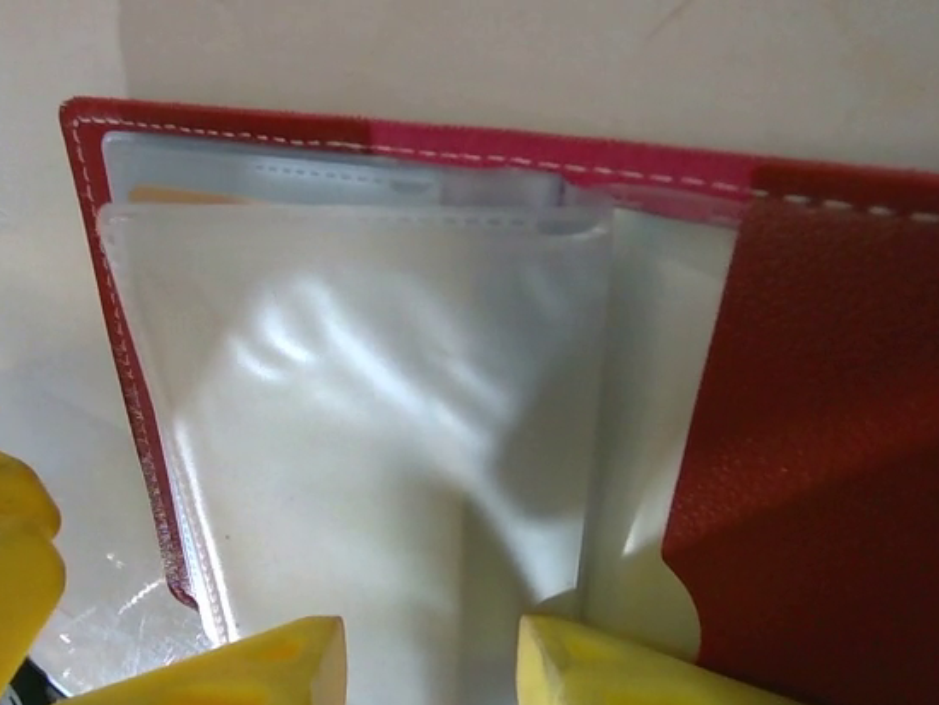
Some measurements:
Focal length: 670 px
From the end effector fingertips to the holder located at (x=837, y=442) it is 0.06 m.
